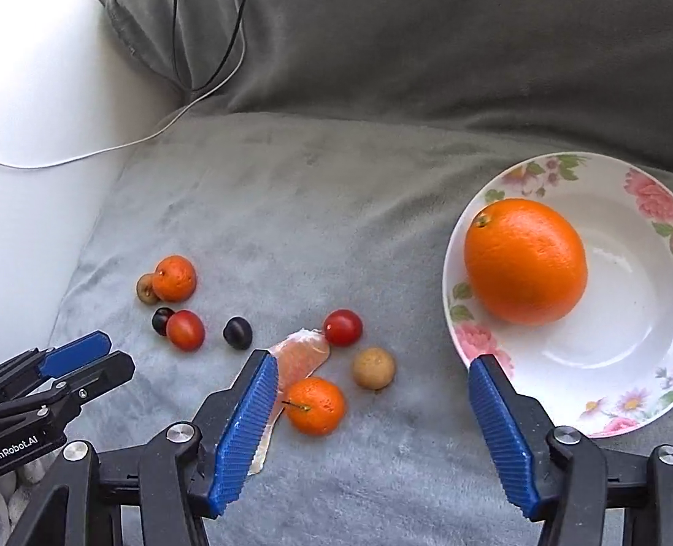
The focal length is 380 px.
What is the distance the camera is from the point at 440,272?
0.244m

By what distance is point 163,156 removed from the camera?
410 millimetres

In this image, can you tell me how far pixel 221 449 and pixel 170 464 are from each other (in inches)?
0.51

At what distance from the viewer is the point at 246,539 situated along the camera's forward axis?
213 mm

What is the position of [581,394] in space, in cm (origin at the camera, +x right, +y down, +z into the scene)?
(13.4, 6.9, 16.9)

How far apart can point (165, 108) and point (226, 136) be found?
0.572 feet

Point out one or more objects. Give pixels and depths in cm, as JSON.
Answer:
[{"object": "floral plate", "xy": [669, 306], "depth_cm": 16.5}]

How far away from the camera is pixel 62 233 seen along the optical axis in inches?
15.00

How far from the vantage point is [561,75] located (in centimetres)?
20.9

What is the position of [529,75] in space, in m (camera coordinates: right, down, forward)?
(0.140, -0.147, 0.225)

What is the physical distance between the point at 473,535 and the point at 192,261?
30.8 centimetres

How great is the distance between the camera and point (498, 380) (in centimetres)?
9.5

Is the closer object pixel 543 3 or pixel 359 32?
pixel 543 3

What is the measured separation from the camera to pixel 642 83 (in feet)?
0.557

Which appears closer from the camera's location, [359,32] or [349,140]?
[359,32]

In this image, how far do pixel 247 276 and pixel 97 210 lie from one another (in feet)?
0.928

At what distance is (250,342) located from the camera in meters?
0.271

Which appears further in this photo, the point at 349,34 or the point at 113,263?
the point at 113,263
